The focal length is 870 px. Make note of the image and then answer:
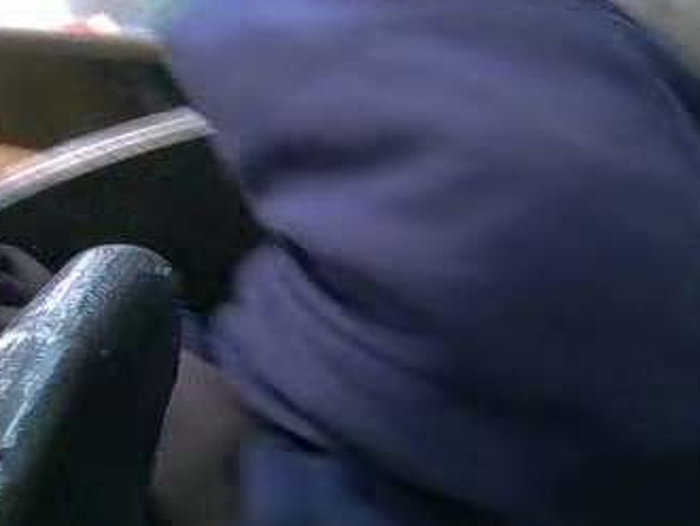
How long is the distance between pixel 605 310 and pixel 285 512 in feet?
0.260

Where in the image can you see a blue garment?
[484, 278]

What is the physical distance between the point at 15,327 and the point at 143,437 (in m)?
0.017

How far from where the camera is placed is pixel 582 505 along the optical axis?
0.161 meters

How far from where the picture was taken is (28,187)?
11.34 inches

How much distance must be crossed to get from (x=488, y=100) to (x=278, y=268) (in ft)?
0.236

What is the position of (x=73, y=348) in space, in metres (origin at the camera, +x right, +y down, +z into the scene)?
(-0.024, 0.007, 0.077)

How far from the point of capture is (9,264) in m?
0.273

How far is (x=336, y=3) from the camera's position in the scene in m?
0.173

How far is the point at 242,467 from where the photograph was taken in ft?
0.673

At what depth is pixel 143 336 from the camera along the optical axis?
3.50 inches

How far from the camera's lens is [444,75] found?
15.3 cm

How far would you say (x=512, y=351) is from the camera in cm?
15.1

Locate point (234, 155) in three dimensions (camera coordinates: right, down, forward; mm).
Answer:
(-26, -24, 197)

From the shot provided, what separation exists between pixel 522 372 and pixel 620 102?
50 mm

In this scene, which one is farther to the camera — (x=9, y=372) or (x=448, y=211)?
(x=448, y=211)
